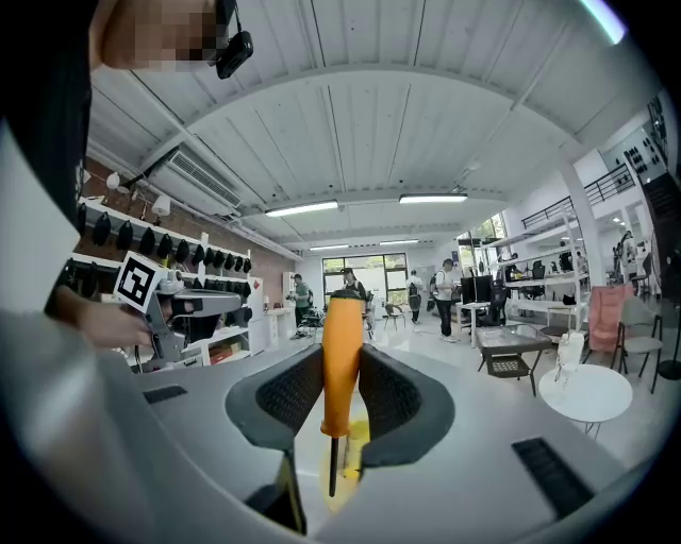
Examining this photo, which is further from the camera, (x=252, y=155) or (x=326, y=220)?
(x=326, y=220)

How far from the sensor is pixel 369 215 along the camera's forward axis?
148.40 inches

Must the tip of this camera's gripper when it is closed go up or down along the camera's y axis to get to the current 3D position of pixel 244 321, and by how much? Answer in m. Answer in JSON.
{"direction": "down", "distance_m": 0.926}

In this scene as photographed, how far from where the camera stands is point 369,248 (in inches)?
214.99

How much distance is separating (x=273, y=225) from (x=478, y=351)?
524.0 centimetres

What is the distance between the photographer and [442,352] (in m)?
2.366

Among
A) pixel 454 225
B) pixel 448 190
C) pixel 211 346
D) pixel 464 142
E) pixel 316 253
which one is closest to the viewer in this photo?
pixel 464 142

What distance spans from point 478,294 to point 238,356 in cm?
440.1

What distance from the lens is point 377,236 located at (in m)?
4.668

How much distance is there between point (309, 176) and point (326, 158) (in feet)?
1.535

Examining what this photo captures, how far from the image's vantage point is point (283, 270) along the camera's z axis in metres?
5.771

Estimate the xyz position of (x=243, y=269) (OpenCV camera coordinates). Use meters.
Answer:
(-1.762, 0.035, 2.640)

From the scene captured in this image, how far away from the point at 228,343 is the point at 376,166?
3.888 metres

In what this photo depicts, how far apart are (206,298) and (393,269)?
18.157 ft

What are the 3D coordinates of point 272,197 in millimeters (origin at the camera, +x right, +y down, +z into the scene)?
(-1281, -1322, 2757)

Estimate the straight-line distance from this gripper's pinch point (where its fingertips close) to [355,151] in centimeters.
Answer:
233.7

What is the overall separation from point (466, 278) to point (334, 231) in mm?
3628

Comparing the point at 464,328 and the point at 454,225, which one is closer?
the point at 464,328

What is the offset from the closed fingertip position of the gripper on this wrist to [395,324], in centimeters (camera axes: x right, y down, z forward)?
(160.2, 164.2, 438.1)

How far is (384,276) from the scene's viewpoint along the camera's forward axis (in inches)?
212.26

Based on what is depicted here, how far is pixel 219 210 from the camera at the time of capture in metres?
2.318

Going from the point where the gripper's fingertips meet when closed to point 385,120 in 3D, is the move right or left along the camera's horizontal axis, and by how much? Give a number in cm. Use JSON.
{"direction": "right", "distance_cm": 48.5}

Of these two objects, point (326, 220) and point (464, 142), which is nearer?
point (464, 142)

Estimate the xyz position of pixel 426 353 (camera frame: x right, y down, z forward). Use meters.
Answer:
(1.490, 1.512, 2.449)

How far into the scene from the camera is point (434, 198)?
2.250 metres

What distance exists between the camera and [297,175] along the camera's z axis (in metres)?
2.252

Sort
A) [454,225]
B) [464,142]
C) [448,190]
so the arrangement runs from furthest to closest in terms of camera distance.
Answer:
[454,225] > [448,190] > [464,142]
